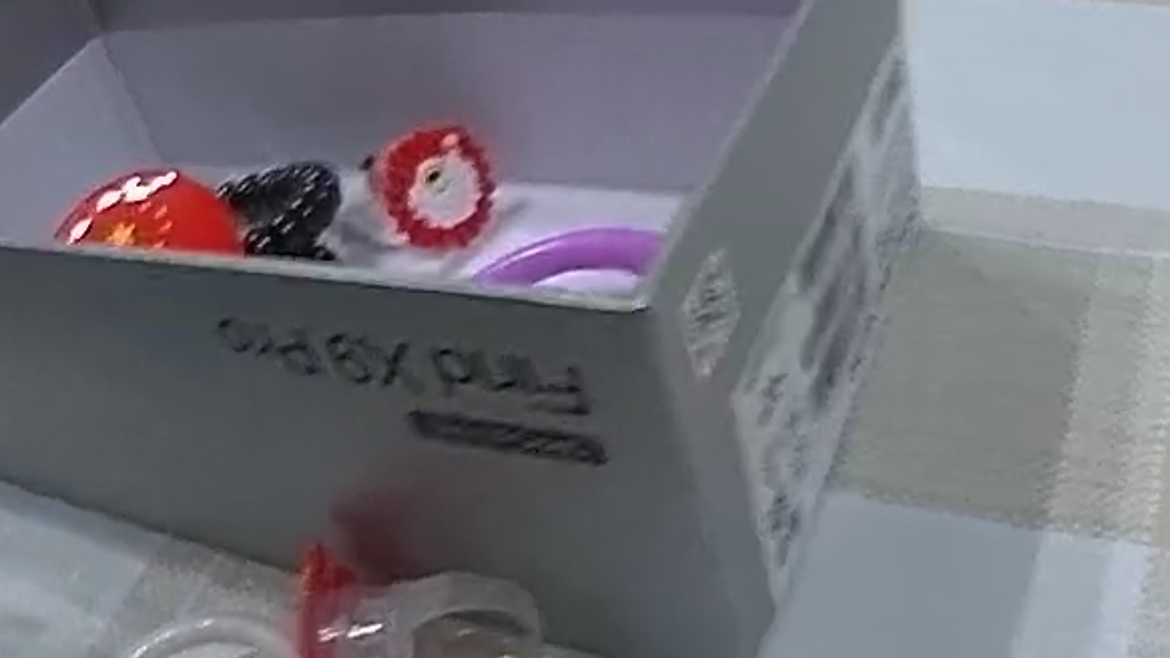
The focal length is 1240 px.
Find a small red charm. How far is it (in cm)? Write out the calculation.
Position in the image: (438, 185)
Endpoints: (378, 202), (495, 173)
Size in pixels = √((495 - 378)² + (202 - 173)²) = 121 px
Physical size ≈ 2.3 cm
Depth = focal length · physical size / size in pixels = 1240 · 2.3 / 121 = 23.6 cm
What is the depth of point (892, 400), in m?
0.183
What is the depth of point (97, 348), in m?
0.154
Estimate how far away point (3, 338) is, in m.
0.165
